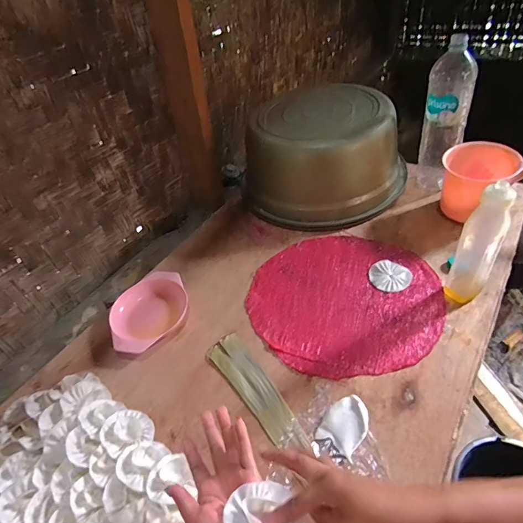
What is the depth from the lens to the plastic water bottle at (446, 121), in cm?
79.9
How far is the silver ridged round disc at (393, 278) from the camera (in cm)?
73.4
